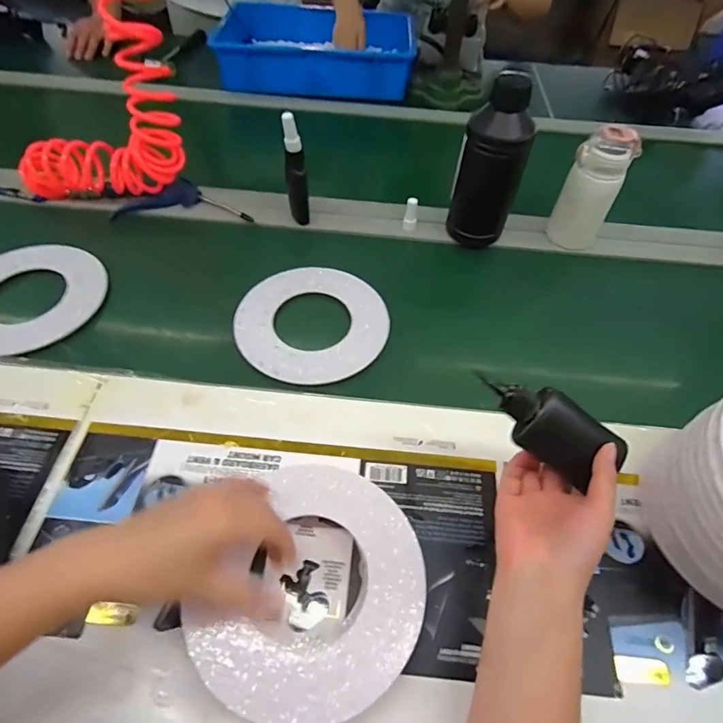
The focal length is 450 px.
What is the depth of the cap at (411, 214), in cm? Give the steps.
Edges: (413, 197), (408, 231)
Physical span ≈ 5.3 cm
Span in pixels = √((413 - 408)² + (231 - 197)²) = 34 px
Depth = focal length × physical span / span in pixels = 450 × 5.3 / 34 = 70.1 cm
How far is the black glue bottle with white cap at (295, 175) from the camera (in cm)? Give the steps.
Edges: (288, 111), (301, 225)
Physical span ≈ 16.4 cm
Span in pixels = √((301 - 288)² + (225 - 111)²) = 115 px
Depth = focal length × physical span / span in pixels = 450 × 16.4 / 115 = 64.2 cm
